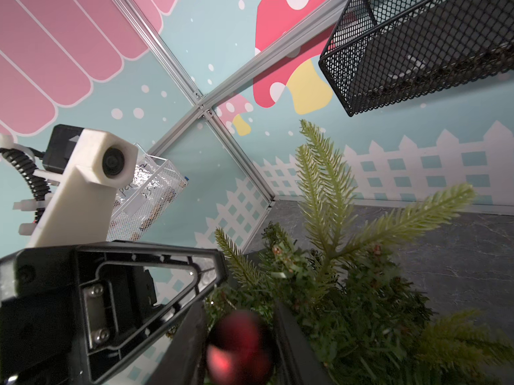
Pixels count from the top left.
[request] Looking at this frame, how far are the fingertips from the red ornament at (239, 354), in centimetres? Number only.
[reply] 2.5
